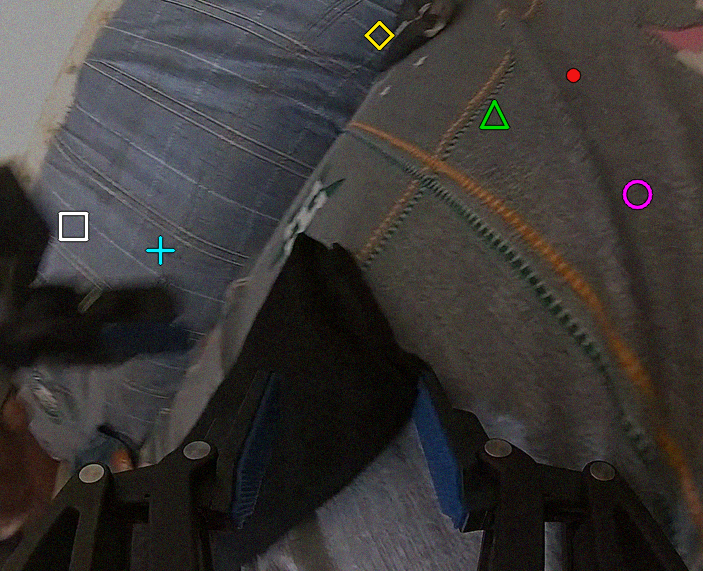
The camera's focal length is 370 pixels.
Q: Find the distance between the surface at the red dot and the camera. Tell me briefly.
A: 11 cm, roughly.
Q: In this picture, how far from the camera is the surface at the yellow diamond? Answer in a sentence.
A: It's 39 cm away.
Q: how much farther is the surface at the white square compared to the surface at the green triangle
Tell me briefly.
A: Around 34 cm deeper.
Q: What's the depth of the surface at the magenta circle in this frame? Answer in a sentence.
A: I'd estimate 8 cm.
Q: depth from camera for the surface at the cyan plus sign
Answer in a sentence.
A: The surface at the cyan plus sign sits about 48 cm away.
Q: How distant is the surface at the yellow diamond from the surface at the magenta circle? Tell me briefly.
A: Straight line: 43 cm.
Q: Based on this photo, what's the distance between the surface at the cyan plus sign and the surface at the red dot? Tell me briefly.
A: Estimated: 52 cm.
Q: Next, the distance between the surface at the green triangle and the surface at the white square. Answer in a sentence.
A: The distance is about 62 cm.
